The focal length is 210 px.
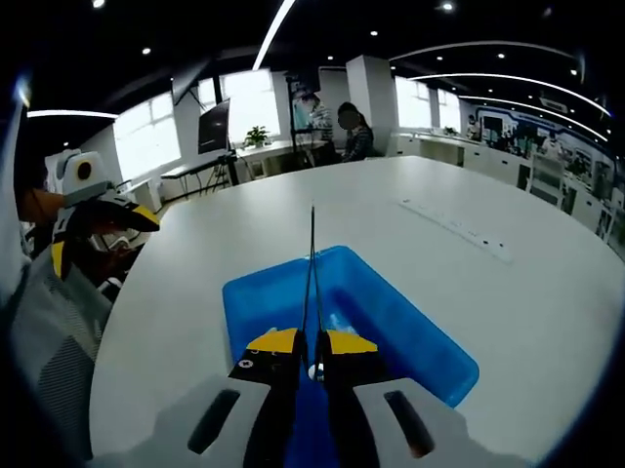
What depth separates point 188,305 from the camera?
0.212m

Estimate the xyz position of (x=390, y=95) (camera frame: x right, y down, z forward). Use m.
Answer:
(1.649, -3.091, 3.439)

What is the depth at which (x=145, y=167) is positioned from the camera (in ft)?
10.774

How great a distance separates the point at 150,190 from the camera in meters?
3.062

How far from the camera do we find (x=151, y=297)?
0.223 metres

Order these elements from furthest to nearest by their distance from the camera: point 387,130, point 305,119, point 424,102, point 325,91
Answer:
point 424,102 > point 325,91 > point 387,130 > point 305,119

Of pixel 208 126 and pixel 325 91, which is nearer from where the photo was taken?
pixel 208 126

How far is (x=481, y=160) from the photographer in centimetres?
164.7

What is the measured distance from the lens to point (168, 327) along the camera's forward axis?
180 mm

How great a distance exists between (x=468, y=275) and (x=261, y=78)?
16.127ft

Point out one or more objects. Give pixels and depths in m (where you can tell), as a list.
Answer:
- tweezers (312, 263)
- container (410, 331): 0.124 m

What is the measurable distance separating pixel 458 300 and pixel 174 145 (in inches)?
196.15

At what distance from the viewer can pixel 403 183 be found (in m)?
0.530

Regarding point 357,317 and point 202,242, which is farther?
point 202,242

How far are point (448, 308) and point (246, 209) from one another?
0.451 metres

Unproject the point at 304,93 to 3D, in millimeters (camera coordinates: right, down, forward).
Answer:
(-88, -1366, 1591)

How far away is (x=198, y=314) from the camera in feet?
0.656

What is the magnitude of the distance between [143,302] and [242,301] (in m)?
0.195
